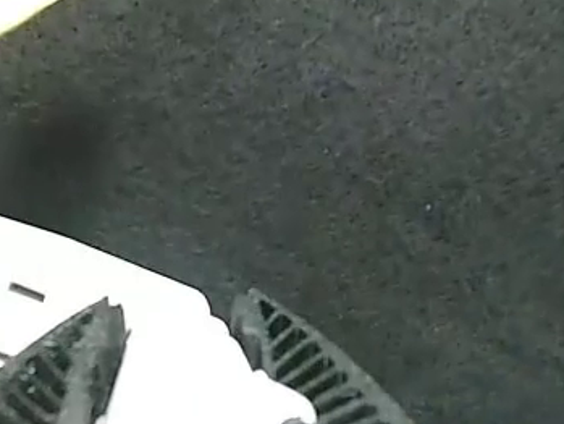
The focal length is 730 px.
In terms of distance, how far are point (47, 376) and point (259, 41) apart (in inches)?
2.87

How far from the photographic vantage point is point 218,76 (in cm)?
13.8

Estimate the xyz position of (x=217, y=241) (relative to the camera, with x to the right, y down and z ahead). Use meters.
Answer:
(-0.012, 0.006, 0.137)

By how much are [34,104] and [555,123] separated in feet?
0.319

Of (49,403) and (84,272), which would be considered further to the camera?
(84,272)

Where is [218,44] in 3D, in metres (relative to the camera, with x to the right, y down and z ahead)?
(-0.012, -0.032, 0.139)

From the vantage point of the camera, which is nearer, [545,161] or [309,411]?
[309,411]

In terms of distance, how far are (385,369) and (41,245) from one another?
2.63 inches

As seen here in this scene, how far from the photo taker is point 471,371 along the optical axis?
0.136m

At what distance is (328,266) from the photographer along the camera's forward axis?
13.7 centimetres

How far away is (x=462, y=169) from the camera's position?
0.139 metres

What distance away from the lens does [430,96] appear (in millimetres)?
140

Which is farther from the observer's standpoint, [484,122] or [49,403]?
[484,122]

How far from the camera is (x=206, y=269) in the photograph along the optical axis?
0.136m

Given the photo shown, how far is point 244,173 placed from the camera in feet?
0.453

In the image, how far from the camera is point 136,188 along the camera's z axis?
13.7cm

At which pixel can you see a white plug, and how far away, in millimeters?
(181, 407), 108 millimeters

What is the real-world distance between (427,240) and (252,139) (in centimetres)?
3.7
